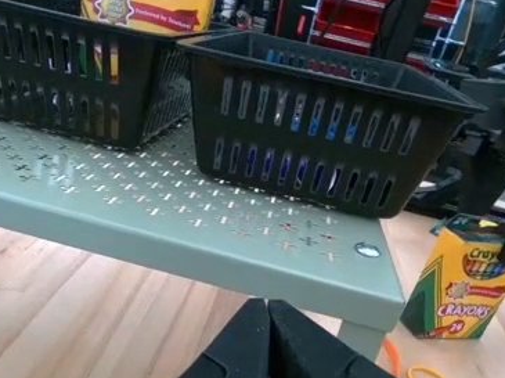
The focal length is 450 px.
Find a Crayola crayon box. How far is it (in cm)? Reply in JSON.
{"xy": [465, 281], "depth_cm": 36.2}
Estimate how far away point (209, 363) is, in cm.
7.2
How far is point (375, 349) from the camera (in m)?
0.15
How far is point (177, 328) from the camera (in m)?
0.34
